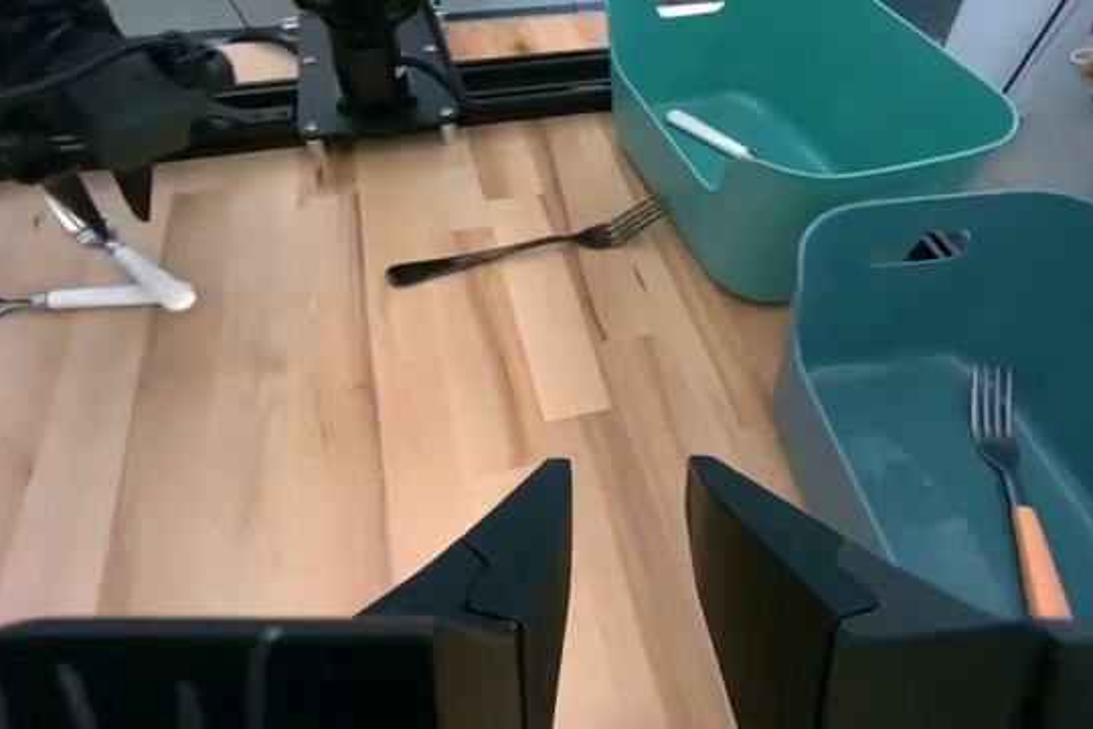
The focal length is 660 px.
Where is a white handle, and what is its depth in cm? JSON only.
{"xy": [177, 294], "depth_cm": 42.1}
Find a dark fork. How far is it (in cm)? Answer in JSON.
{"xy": [612, 233], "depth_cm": 47.7}
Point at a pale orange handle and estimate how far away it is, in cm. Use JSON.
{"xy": [1045, 590], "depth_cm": 32.1}
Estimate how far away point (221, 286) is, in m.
0.437
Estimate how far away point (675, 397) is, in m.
0.397
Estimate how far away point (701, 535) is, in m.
0.096
